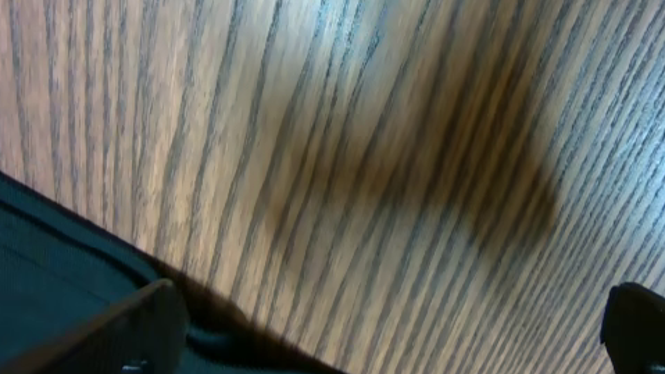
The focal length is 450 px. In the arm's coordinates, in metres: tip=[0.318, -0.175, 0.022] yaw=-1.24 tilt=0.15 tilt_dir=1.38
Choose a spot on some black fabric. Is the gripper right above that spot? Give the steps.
Black fabric: at (45, 269)
Going straight down, the gripper lands at: (408, 230)
Gap right in the image ≈ -0.120 m
Gap up in the image ≈ -0.026 m
Image right, in the arm's axes = (cos(yaw), sin(yaw)) = (cos(-1.24), sin(-1.24)) = (0.325, -0.946)
Image up, in the arm's axes = (-sin(yaw), cos(yaw)) = (0.946, 0.325)
Move = gap right × image right + gap up × image up = -0.120 × (0.325, -0.946) + (-0.026) × (0.946, 0.325) = (-0.064, 0.105) m
New position = tip + move = (0.318, -0.175) + (-0.064, 0.105) = (0.254, -0.070) m
Length of the move = √((-0.064)² + 0.105²) = 0.123 m
Lined up (within 0.02 m)? 0.123 ≥ 0.02, so no
